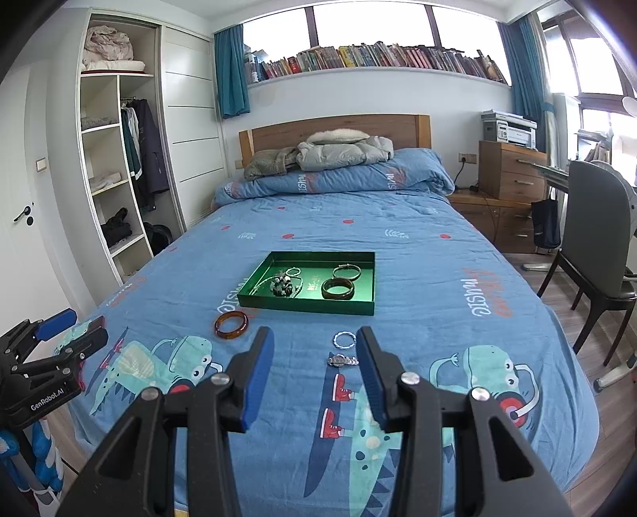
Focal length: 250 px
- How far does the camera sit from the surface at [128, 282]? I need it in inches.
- ~30.0 in.
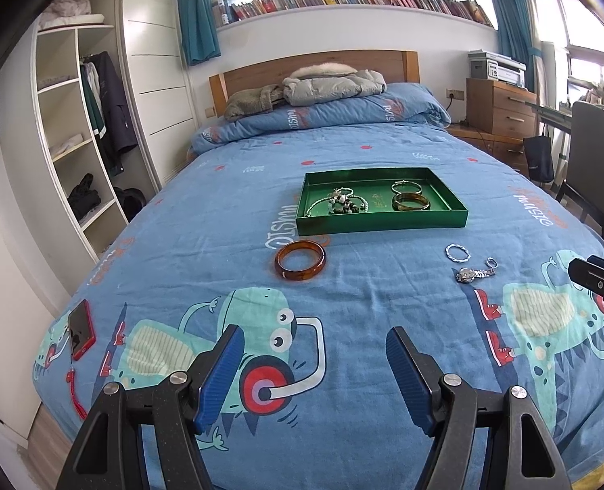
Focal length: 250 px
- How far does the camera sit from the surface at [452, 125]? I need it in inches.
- ~56.7 in.
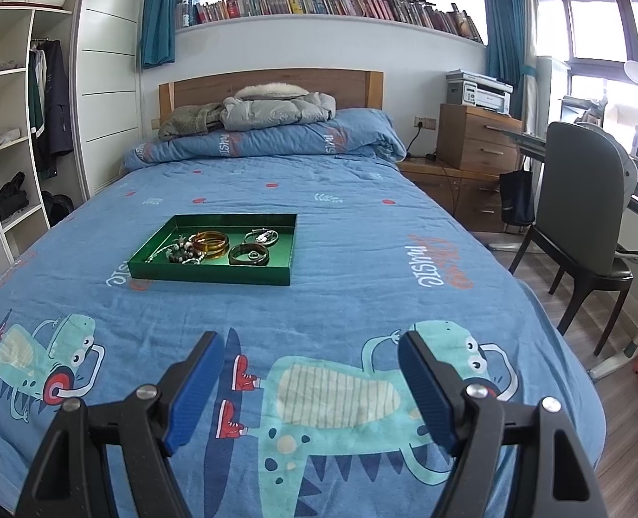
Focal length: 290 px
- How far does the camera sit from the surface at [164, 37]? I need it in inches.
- ~51.7 in.
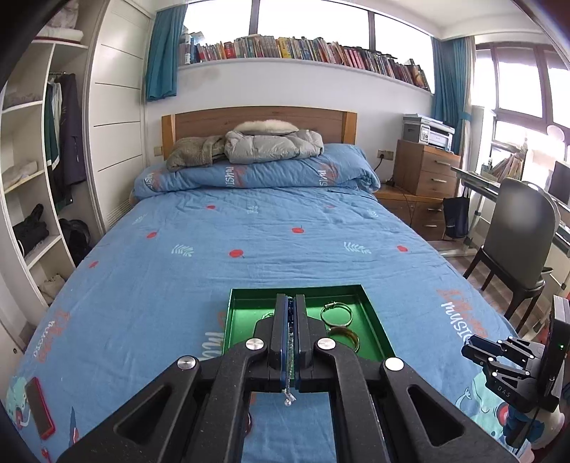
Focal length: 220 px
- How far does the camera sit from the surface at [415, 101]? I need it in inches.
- ~58.5 in.
